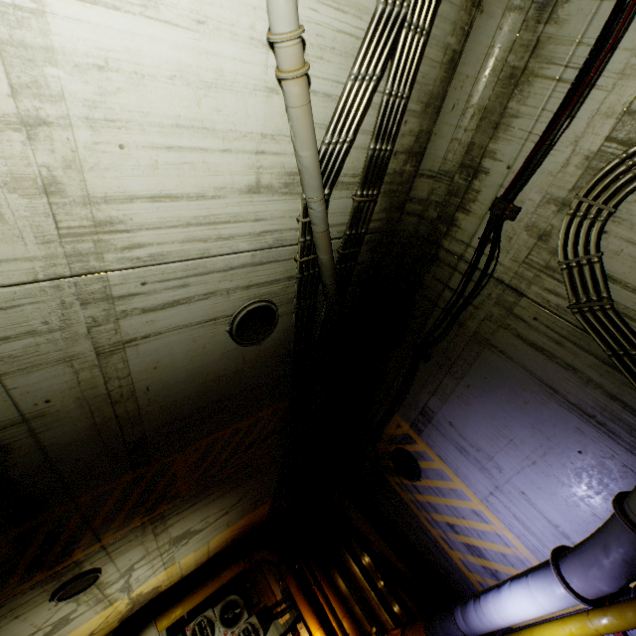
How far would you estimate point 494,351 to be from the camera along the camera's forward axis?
17.3 feet

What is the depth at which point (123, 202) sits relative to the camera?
289 centimetres

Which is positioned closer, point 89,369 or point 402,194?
point 89,369

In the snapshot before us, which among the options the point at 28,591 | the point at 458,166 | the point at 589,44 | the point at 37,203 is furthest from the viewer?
the point at 28,591

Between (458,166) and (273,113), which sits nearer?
(273,113)

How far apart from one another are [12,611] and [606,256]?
11.0m

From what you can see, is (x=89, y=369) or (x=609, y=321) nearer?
(x=89, y=369)

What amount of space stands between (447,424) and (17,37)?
24.4ft

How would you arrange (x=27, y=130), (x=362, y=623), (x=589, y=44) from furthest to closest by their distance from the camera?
(x=362, y=623)
(x=589, y=44)
(x=27, y=130)

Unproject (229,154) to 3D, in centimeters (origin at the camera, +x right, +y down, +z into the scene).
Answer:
(-89, -164, 319)

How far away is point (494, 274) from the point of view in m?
4.98

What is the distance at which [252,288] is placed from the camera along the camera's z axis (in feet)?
14.7

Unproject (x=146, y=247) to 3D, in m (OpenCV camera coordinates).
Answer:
(-1.76, -0.72, 3.26)

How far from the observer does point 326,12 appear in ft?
9.66

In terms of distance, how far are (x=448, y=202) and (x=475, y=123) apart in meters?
1.12

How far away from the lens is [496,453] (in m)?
5.73

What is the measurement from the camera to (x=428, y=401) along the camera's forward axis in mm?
6648

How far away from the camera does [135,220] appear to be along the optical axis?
304cm

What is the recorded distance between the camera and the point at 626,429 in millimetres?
4168

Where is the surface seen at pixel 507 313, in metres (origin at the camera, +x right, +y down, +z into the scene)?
(2.96, -0.07, 4.97)

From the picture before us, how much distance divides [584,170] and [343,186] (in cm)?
293

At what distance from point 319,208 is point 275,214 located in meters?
0.55

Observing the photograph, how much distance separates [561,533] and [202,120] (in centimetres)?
763
